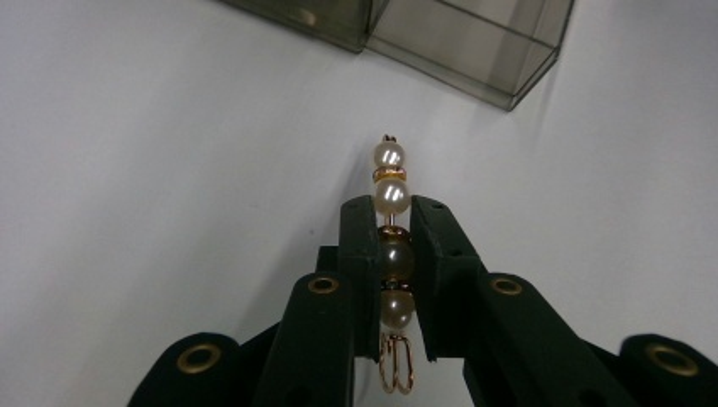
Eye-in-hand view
Q: Between the point at [593, 136] and the pearl pin at [390, 199], how far is it? Answer in centimetres.
A: Estimated: 10.2cm.
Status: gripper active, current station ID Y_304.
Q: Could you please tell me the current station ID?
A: Y_304
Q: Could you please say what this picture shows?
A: A dark robotic gripper is holding a piece with pearl-like beads and gold-coloured metal over a pale surface.
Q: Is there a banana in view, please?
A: No, there isn't.
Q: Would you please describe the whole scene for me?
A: Two dark gripper jaws reach in from the bottom of the view and hold a row of pearly beads with gold-coloured metal parts. Beyond them, a transparent, smoky-tinted plastic container is partly visible at the top. The surface beneath is plain and pale.
